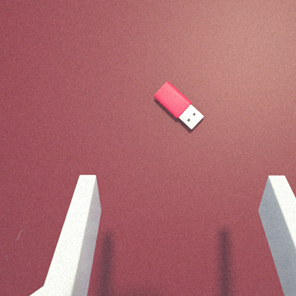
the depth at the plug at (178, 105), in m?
0.217 meters

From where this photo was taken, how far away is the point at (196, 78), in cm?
22.3 centimeters

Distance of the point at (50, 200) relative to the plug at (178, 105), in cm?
11.5 centimeters

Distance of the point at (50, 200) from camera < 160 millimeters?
No

